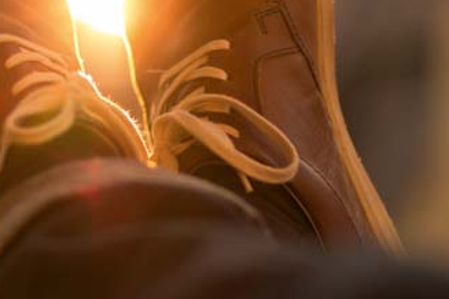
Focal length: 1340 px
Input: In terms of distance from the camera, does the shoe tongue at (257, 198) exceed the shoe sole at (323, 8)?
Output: No
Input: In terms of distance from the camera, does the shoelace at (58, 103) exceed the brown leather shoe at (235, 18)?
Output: No
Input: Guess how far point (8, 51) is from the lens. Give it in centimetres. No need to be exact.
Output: 63 cm
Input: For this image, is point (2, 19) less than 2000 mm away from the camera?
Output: Yes
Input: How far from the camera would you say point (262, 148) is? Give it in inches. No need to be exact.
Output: 23 in
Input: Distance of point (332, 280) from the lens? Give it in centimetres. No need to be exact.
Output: 38 cm
